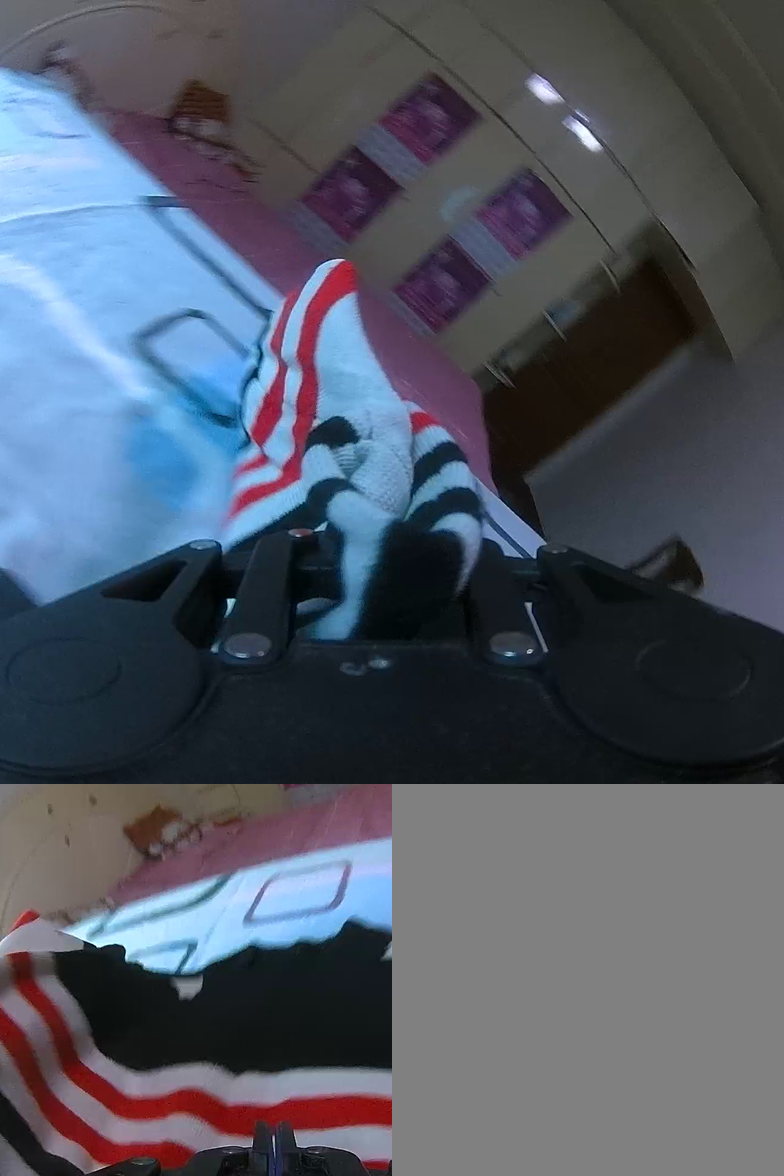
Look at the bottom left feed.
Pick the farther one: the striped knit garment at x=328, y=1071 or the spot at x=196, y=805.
That's the spot at x=196, y=805.
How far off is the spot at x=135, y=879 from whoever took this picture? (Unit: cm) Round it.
Its depth is about 174 centimeters.
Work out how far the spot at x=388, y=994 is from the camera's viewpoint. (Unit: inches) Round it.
Close to 9 inches.
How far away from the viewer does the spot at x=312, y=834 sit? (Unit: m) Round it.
Close to 1.30 meters.
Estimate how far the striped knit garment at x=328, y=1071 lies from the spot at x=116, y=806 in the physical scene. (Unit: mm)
I get 1897 millimeters.
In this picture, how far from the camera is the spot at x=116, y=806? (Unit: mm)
Close to 1810 millimeters.
